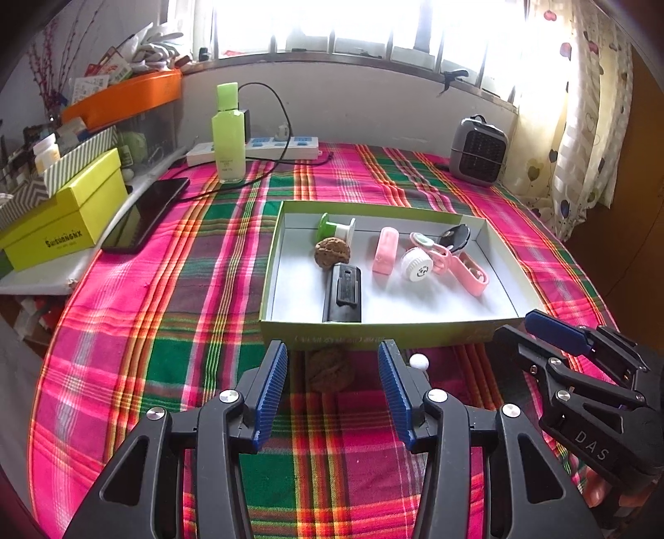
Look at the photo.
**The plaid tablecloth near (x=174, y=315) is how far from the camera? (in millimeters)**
184

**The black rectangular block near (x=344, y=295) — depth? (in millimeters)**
183

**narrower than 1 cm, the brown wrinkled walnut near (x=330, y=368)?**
Nope.

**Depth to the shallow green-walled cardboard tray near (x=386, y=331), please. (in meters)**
0.160

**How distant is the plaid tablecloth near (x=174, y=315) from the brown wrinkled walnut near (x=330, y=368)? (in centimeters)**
13.9

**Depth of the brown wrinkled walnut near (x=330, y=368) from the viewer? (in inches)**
5.8

